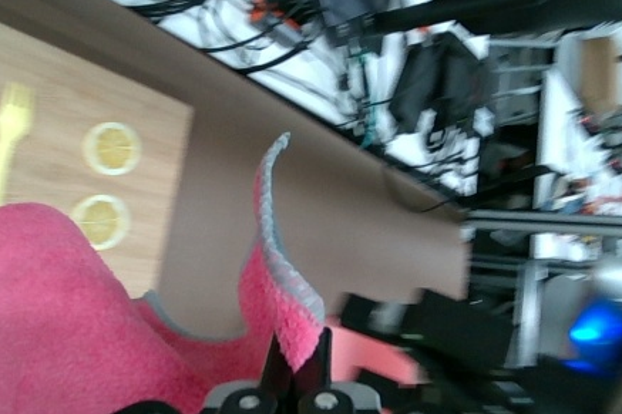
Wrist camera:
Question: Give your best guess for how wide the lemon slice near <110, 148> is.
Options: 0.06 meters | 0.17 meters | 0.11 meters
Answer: 0.06 meters

